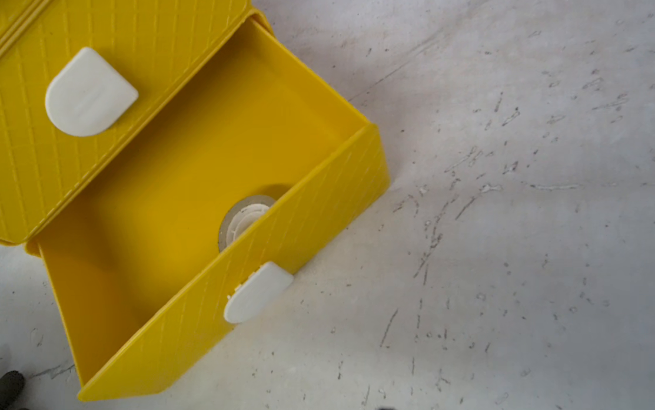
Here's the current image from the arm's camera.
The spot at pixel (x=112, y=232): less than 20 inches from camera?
yes
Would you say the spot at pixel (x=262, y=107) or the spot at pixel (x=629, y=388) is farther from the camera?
spot at pixel (x=262, y=107)
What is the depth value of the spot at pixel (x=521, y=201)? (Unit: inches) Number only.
8.7
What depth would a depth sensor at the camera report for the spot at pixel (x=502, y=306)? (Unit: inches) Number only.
8.1
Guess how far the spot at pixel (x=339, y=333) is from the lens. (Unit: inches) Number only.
8.6
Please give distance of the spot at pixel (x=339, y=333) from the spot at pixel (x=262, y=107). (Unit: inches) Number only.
5.9
